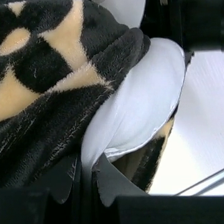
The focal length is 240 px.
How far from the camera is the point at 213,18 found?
0.786ft

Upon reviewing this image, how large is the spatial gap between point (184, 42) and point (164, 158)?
0.224 meters

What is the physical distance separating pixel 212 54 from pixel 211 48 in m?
0.205

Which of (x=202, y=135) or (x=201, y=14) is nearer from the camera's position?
(x=201, y=14)

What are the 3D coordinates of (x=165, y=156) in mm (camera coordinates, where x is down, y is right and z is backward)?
(76, 89, -426)

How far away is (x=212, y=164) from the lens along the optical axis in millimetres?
447

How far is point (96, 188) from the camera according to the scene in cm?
7.9

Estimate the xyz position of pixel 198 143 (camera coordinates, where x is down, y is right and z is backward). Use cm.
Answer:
(5.6, 14.9, -44.1)

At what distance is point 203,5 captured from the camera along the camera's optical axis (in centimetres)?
24.3

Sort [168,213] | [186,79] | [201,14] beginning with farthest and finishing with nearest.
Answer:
[186,79] > [201,14] > [168,213]

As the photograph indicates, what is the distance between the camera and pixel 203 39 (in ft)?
0.828

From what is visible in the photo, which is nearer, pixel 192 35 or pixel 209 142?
pixel 192 35

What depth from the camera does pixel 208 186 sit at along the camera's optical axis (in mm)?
444

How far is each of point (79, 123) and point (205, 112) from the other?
1.196ft

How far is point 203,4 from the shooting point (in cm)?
24.3

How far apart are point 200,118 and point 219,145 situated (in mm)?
61

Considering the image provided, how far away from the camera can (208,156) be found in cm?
44.5

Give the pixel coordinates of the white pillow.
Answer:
[143,103]
